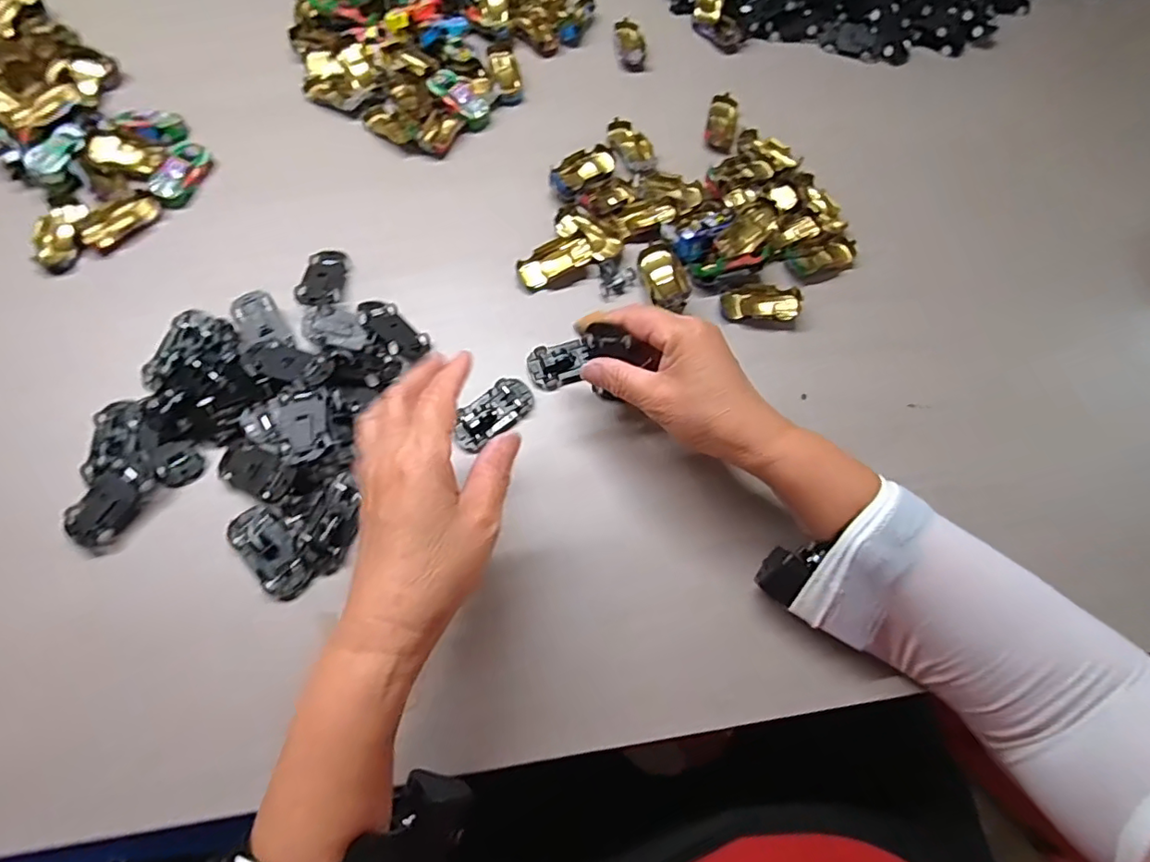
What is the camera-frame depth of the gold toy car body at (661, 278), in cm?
45.8
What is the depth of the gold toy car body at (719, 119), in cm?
55.1
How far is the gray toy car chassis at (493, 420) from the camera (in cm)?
41.3
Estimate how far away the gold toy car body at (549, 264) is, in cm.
46.7
